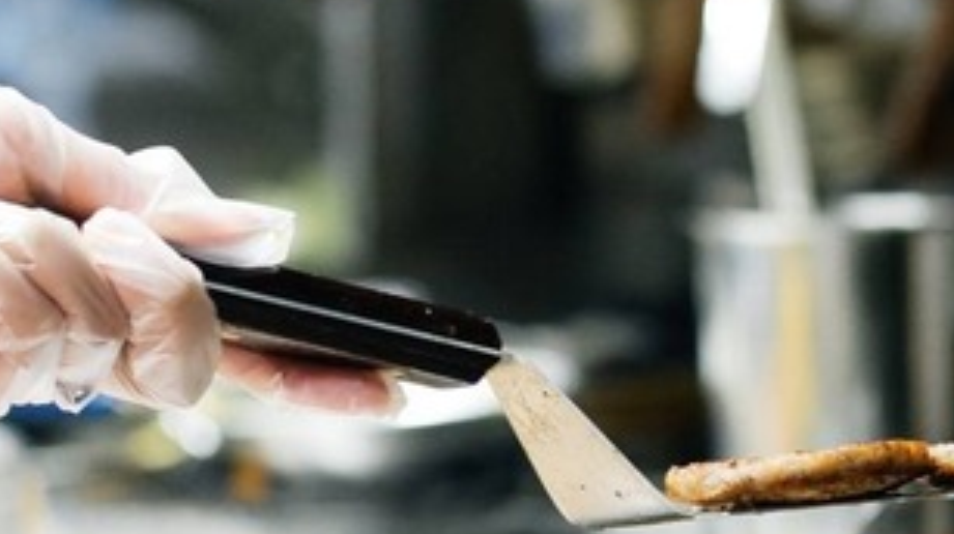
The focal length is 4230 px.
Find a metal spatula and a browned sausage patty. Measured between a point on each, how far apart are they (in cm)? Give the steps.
Metal spatula: at (560, 420), depth ≈ 108.0 cm
Browned sausage patty: at (800, 476), depth ≈ 106.4 cm
Gap in the image plane ≈ 6.1 cm
Depth gap = 108.0 - 106.4 = 1.6 cm
Straight-line distance = √(gap in the image plane² + depth gap²) = √(6.1² + 1.6²) = 6.3 cm
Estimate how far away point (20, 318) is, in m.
1.095
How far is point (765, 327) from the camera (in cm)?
168.7
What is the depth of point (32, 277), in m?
1.088
